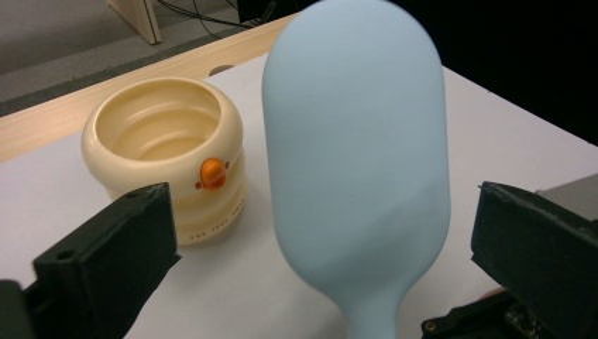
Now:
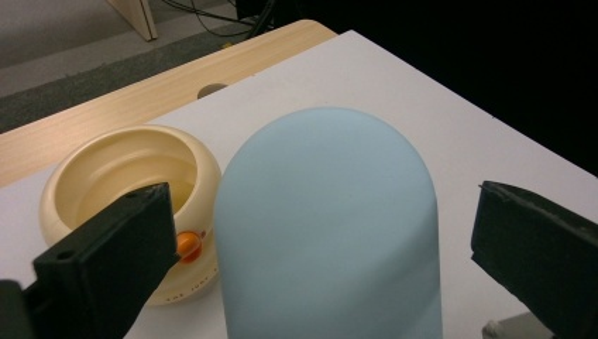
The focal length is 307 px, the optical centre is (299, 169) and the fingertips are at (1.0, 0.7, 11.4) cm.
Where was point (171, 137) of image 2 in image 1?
[195, 87]
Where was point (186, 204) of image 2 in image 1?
[211, 138]
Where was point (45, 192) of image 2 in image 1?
[84, 140]
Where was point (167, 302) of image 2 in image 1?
[190, 242]
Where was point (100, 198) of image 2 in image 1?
[129, 147]
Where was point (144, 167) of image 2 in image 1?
[167, 123]
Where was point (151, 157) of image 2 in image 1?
[174, 112]
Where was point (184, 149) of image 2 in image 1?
[207, 100]
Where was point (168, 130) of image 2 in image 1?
[192, 80]
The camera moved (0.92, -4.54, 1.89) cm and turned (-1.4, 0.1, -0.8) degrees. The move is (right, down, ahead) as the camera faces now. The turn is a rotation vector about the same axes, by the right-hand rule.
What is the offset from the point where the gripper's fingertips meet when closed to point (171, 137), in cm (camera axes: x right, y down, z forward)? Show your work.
Same point in image 1: (195, 87)
Lens distortion: small
Without the rotation = (195, 87) rotated by (1.4, -0.1, 0.8) degrees = (195, 77)
Disparity in y = 77 − 137 = -60 px
Pixels from centre = 77 − 169 = -92 px
Depth = (focal length × move down − pixels from centre × move ahead) / disparity = (307 × (-4.54) − (-92) × 1.89) / (-60) = (-1393.78 − (-173.88)) / (-60) = -1219.9 / (-60) = 20.3 cm
Right of the camera = (x − centre x) × depth / focal length = (171 − 299) × 20.3 / 307 = -8.5 cm
Down from the camera = (y − centre y) × depth / focal length = (137 − 169) × 20.3 / 307 = -2.1 cm
Offset = (right, down, depth) − fingertips = (-8.5, -2.1, 20.3) − (1.0, 0.7, 11.4) = (-9.5, -2.8, 8.9) cm
Between the fingers? no
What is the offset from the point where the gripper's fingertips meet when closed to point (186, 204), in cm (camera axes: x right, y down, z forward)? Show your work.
Same point in image 1: (211, 138)
Lens distortion: small
Without the rotation = (211, 138) rotated by (1.4, -0.1, 0.8) degrees = (211, 129)
Disparity in y = 129 − 204 = -75 px
Pixels from centre = 129 − 169 = -40 px
Depth = (focal length × move down − pixels from centre × move ahead) / disparity = (307 × (-4.54) − (-40) × 1.89) / (-75) = (-1393.78 − (-75.6)) / (-75) = -1318.18 / (-75) = 17.6 cm
Right of the camera = (x − centre x) × depth / focal length = (186 − 299) × 17.6 / 307 = -6.5 cm
Down from the camera = (y − centre y) × depth / focal length = (204 − 169) × 17.6 / 307 = 2.0 cm
Offset = (right, down, depth) − fingertips = (-6.5, 2.0, 17.6) − (1.0, 0.7, 11.4) = (-7.5, 1.3, 6.2) cm
Between the fingers? no
